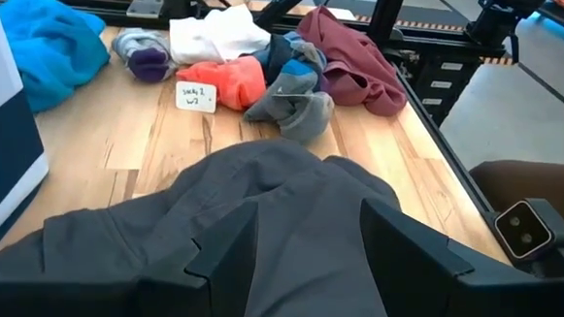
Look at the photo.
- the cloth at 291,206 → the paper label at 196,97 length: 20 centimeters.
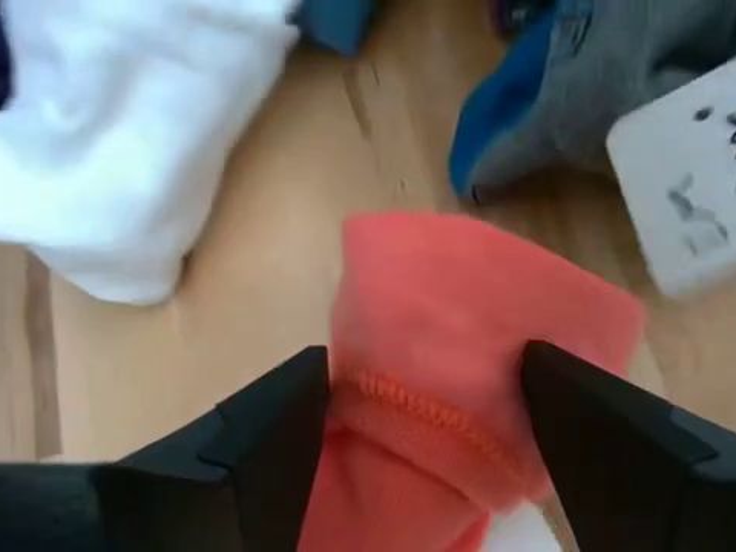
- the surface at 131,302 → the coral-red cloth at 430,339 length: 11 centimeters.
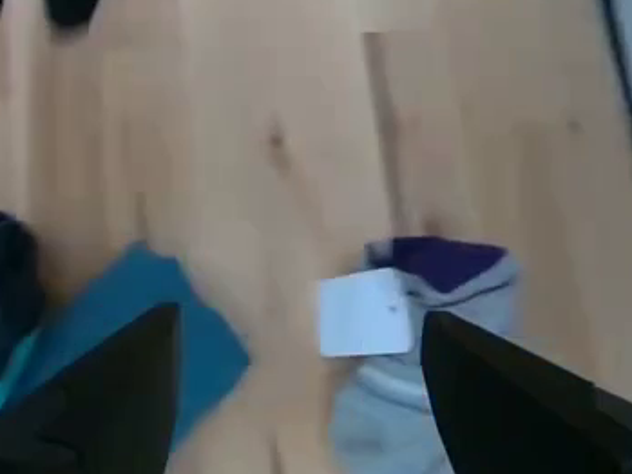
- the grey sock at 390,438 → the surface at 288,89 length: 17 centimeters.
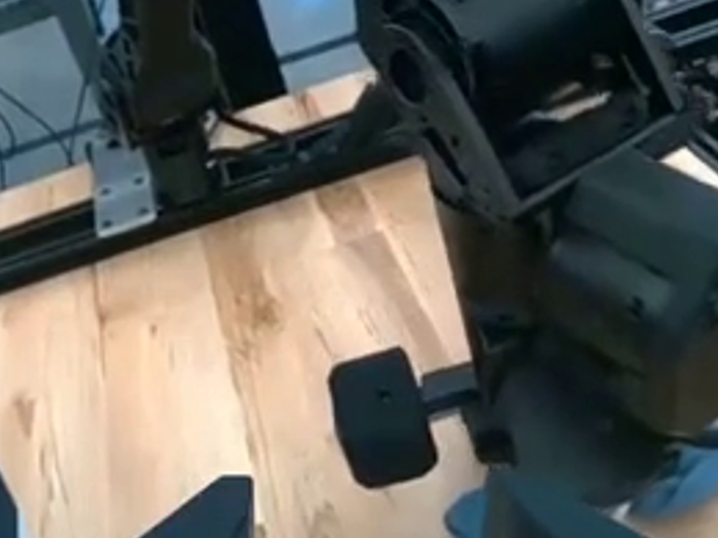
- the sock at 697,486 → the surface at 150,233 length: 48 centimeters.
